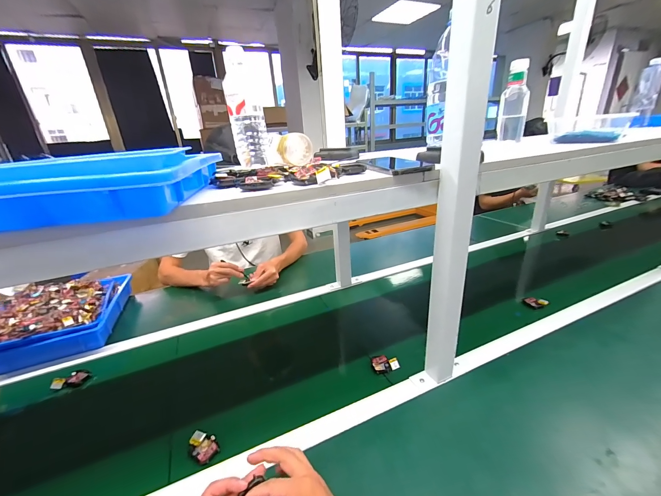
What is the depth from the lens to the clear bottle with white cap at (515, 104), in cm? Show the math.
Edges: (521, 58), (508, 140)
Physical size across the view ≈ 22.5 cm
Apparent size = √((521 - 508)² + (140 - 58)²) = 83 px
Focal length ≈ 290 px
Depth = focal length · physical size / apparent size = 290 · 22.5 / 83 = 78.6 cm
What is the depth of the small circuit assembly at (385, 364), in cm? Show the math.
Edges: (371, 364), (399, 364)
Physical size across the view ≈ 6.3 cm
Apparent size = 399 - 371 = 28 px
Depth = focal length · physical size / apparent size = 290 · 6.3 / 28 = 65.2 cm
